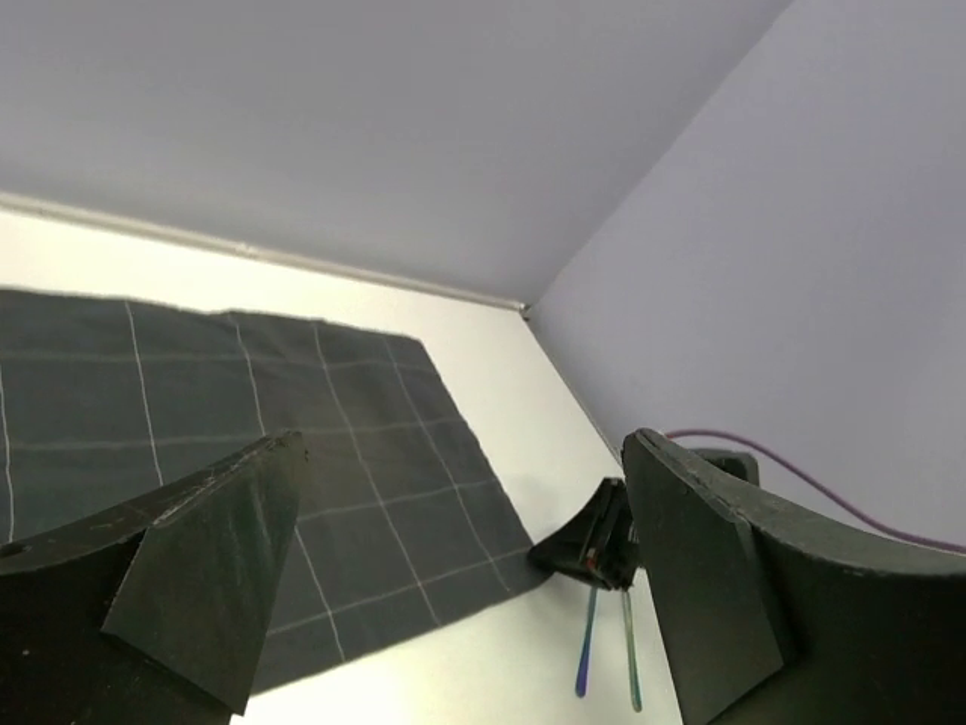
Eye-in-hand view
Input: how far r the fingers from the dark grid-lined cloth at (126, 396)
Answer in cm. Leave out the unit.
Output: 44.5
